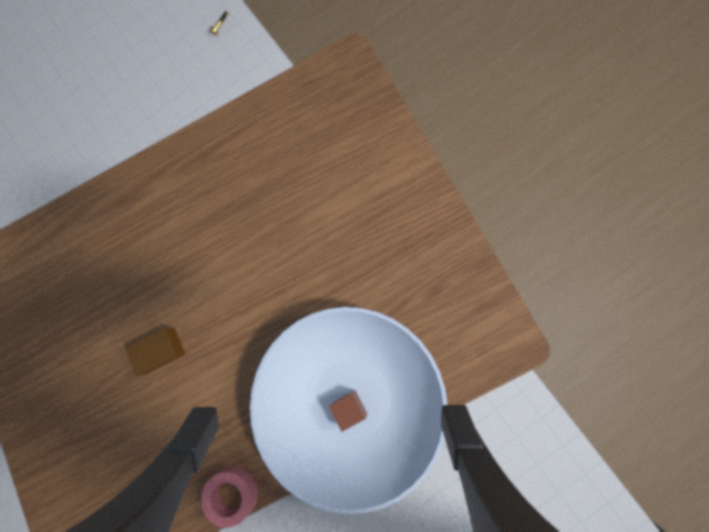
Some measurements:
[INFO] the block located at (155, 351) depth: 44 cm.
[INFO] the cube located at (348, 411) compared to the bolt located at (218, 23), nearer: The cube.
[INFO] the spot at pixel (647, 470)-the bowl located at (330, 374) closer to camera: The bowl located at (330, 374).
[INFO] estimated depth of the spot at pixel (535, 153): 122 cm.
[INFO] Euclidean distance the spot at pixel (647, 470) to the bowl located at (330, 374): 108 cm.
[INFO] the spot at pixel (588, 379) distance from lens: 112 cm.
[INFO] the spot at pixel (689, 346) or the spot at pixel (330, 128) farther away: The spot at pixel (689, 346).
